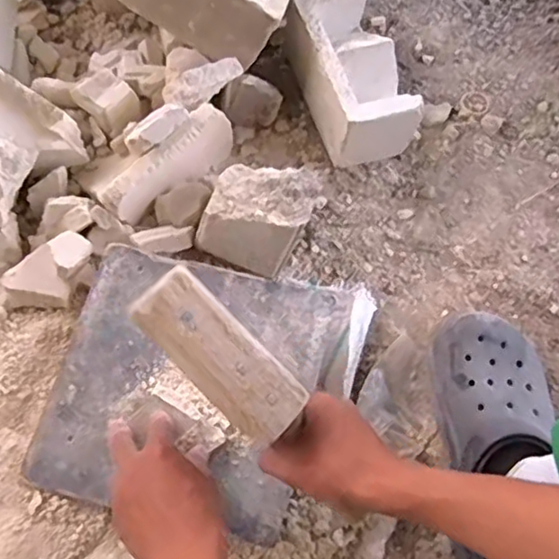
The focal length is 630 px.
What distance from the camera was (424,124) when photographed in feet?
2.648

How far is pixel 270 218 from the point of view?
26.36 inches

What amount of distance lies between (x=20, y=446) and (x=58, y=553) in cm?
10.2

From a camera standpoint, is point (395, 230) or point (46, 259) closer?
point (46, 259)

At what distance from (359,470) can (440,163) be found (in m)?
0.465

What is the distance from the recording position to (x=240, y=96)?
76.2 cm

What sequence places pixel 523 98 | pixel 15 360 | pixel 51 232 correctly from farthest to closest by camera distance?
1. pixel 523 98
2. pixel 51 232
3. pixel 15 360

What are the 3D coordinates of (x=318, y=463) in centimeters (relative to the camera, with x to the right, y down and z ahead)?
(2.9, 13.7, 47.3)

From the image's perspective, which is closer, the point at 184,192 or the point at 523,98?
the point at 184,192

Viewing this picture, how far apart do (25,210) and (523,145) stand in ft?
2.022

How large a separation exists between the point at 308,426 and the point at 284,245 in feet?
0.786

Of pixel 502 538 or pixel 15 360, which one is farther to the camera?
pixel 15 360

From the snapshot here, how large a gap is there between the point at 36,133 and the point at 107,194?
0.106 meters

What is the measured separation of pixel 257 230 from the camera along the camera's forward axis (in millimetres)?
674

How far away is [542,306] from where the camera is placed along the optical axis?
2.354 ft

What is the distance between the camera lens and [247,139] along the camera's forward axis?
2.614 feet

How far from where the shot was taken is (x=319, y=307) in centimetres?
64.4

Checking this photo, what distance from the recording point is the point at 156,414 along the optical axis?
571mm

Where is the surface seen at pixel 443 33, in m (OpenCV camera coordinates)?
(0.224, -0.336, 0.859)

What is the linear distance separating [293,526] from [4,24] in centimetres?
67.1

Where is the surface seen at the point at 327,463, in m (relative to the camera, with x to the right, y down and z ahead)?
(0.036, 0.137, 0.471)

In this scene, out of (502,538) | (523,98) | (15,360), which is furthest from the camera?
(523,98)

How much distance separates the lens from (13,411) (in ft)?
1.995
